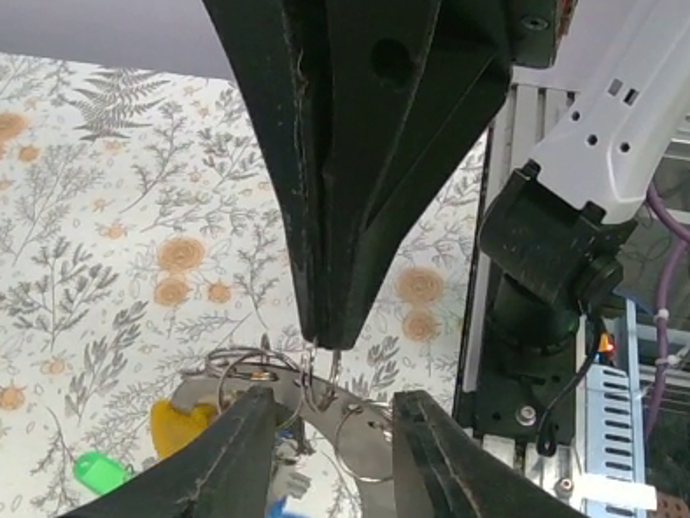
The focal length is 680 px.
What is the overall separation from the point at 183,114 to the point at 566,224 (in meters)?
0.435

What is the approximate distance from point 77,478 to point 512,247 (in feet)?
1.068

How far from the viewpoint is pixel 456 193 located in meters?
0.632

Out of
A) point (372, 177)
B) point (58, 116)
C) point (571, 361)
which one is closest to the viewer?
point (372, 177)

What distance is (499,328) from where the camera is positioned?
505 millimetres

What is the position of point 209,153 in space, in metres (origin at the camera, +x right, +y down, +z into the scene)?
(-0.130, -0.101, 0.665)

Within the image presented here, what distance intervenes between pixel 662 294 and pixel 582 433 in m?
0.146

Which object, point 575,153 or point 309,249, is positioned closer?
point 309,249

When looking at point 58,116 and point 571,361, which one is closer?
point 571,361

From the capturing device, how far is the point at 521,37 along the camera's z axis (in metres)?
0.153

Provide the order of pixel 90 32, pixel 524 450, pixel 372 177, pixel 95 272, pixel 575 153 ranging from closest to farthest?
pixel 372 177
pixel 575 153
pixel 524 450
pixel 95 272
pixel 90 32

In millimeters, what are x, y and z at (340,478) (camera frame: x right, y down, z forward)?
(-3, 149, 450)

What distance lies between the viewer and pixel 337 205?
0.140 m

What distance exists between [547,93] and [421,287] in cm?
30.0

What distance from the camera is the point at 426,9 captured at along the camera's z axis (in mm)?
106

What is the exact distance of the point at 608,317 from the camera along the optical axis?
553 millimetres

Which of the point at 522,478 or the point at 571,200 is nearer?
the point at 522,478

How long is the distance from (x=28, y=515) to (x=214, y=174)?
0.338m

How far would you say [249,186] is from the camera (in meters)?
0.635

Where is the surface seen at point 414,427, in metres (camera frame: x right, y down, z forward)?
(0.012, 0.029, 0.115)

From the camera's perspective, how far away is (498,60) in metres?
0.156

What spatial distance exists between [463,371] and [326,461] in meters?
0.126

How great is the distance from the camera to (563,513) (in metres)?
0.078
